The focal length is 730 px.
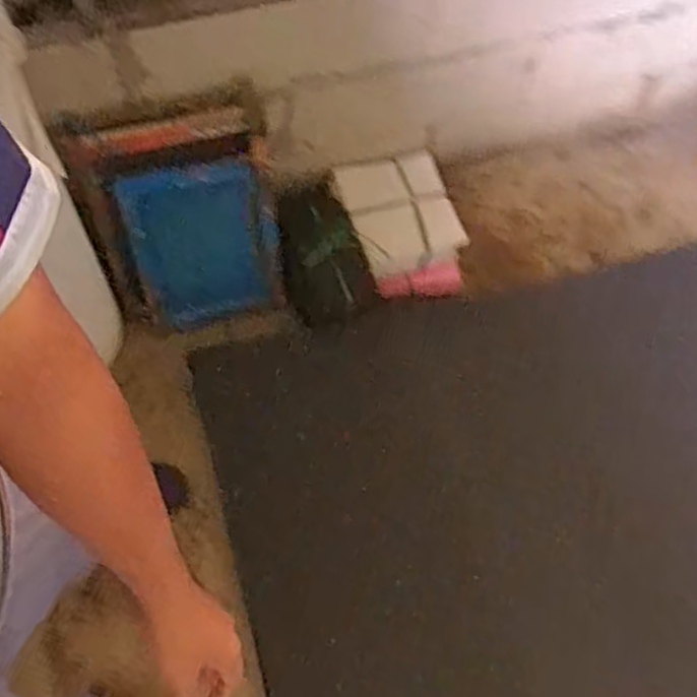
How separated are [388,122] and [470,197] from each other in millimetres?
309

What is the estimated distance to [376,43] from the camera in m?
1.43

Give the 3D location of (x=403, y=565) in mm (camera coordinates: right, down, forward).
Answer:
(131, 514, 1733)

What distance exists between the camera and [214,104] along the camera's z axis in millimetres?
1342

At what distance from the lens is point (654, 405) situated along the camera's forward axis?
5.493 feet

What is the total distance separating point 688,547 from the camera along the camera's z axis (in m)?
1.62

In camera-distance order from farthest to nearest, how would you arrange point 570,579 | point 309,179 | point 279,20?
point 570,579
point 309,179
point 279,20

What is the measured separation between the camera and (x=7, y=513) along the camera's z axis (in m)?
0.58

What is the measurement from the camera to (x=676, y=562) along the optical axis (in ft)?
5.31

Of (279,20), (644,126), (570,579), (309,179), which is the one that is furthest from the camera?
(644,126)

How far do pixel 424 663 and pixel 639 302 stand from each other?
38.35 inches

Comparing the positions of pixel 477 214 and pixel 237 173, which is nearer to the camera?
pixel 237 173

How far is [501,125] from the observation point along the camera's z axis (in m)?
1.74

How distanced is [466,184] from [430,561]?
91.9cm

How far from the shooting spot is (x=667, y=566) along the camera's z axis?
5.317 feet

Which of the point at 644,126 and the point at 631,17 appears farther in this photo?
the point at 644,126

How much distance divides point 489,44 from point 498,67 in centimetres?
8.4

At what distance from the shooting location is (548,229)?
1.76m

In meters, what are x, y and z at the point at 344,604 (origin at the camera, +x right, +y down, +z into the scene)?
(-0.008, 0.598, 1.713)

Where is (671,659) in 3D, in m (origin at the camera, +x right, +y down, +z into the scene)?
(0.696, 0.672, 1.580)

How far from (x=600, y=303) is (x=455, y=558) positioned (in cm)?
69.2

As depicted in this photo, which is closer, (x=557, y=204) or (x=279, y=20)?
(x=279, y=20)

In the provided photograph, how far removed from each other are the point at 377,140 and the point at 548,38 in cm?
43.6
